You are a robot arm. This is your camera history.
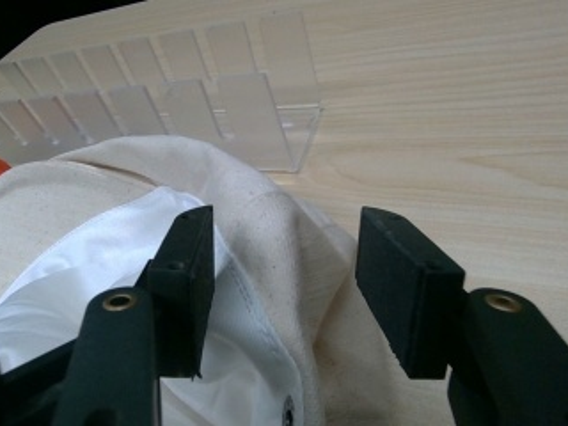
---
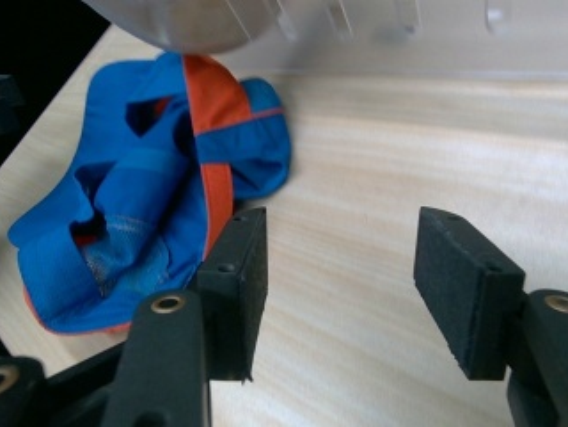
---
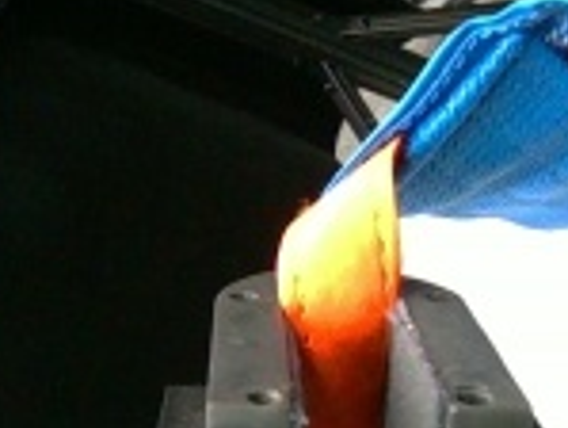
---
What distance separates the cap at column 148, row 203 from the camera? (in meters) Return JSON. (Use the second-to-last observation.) {"estimate_m": 0.228}
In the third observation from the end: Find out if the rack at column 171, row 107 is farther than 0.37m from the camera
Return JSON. {"estimate": false}
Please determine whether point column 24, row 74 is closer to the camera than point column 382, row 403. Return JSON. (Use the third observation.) {"estimate": false}
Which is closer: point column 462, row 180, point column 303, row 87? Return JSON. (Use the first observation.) {"estimate": "point column 462, row 180"}
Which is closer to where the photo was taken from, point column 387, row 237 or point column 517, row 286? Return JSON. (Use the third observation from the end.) {"estimate": "point column 387, row 237"}
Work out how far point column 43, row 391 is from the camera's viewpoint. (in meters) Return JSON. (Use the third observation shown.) {"estimate_m": 1.338}
